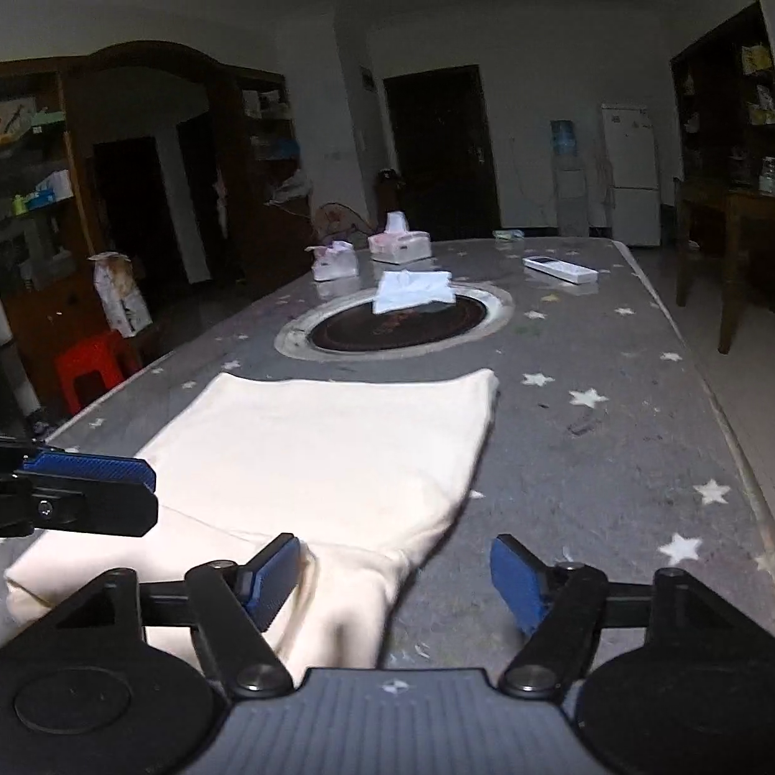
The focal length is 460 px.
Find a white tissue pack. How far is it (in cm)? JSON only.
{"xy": [414, 290], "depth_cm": 67.6}
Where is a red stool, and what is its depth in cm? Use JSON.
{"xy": [88, 357], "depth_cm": 171.7}
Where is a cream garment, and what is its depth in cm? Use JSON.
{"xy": [333, 461], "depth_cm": 31.2}
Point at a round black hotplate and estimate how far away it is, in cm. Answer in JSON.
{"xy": [395, 324], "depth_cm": 57.5}
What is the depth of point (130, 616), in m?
0.064
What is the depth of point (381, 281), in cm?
72.6
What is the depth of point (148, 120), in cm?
360.1
